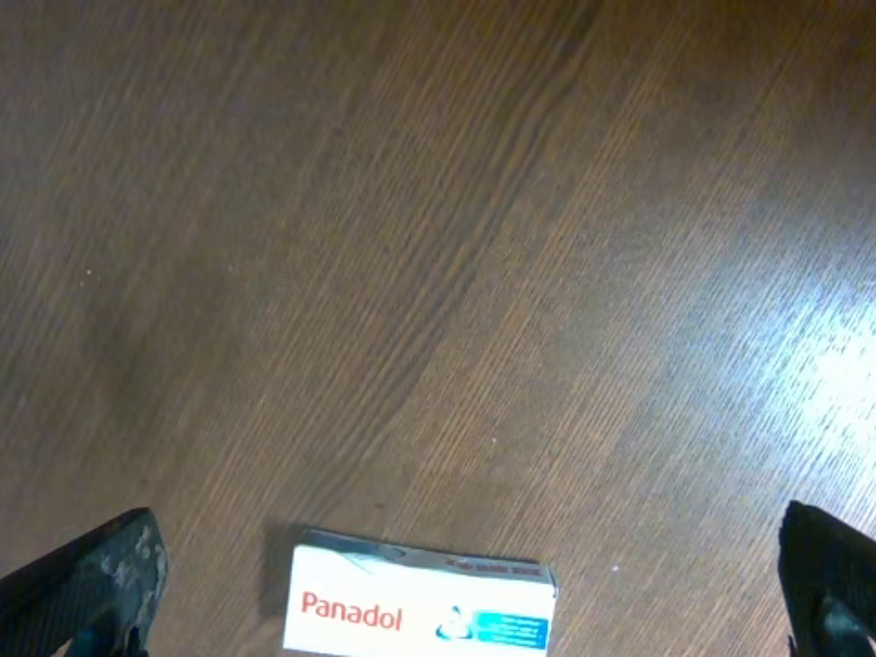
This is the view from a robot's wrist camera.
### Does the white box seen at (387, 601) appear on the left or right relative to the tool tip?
left

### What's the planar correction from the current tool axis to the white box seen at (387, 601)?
left: 3 cm / down: 15 cm

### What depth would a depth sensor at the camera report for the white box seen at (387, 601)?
27 cm

